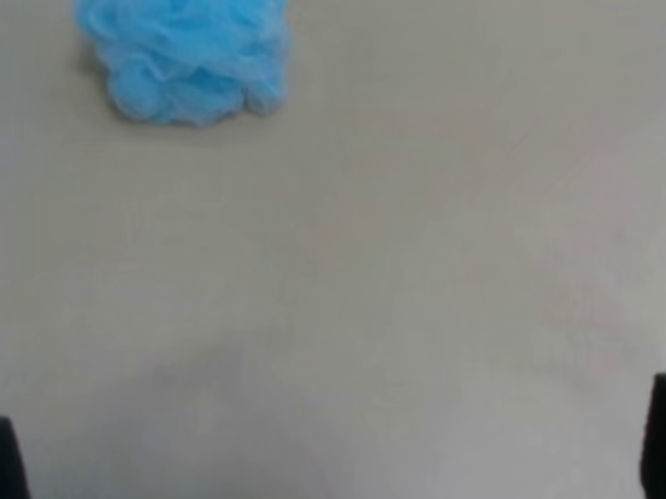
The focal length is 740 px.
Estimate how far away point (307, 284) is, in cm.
43.6
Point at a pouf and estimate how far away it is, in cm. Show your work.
Pixel: (182, 42)
Opposite edges: (93, 48), (286, 48)
Apparent span = 286 - 93 = 193 px
Actual span: about 12.4 cm
Distance from the camera = focal length * actual span / apparent span = 740 * 12.4 / 193 = 47.5 cm
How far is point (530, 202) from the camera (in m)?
0.469
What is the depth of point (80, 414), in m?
0.390
